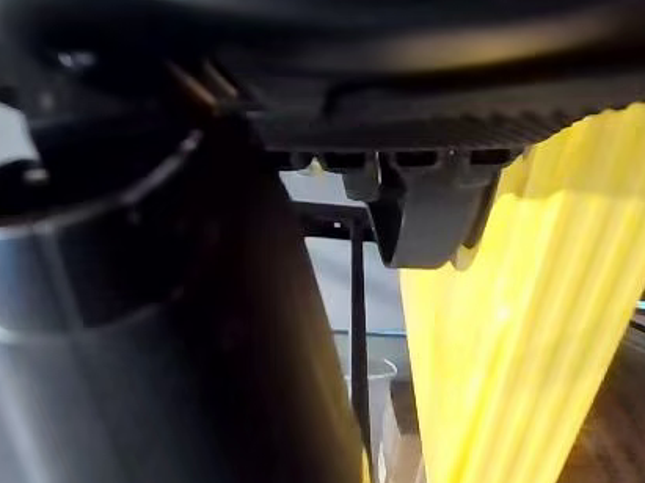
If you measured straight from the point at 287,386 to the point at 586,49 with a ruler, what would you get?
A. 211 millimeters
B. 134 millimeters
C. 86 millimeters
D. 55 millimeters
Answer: D.
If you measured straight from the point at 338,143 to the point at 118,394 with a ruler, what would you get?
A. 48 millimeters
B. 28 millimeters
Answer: A.
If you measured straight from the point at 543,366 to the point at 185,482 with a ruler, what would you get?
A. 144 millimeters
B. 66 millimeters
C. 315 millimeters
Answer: A.
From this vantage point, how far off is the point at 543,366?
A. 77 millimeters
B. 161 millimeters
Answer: B.
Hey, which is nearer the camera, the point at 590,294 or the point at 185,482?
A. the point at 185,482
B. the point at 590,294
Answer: A.
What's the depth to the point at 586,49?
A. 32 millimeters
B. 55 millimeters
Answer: B.
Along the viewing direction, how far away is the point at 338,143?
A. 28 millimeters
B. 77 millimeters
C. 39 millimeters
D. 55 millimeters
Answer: B.
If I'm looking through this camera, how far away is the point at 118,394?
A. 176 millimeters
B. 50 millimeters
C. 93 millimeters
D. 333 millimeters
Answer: B.
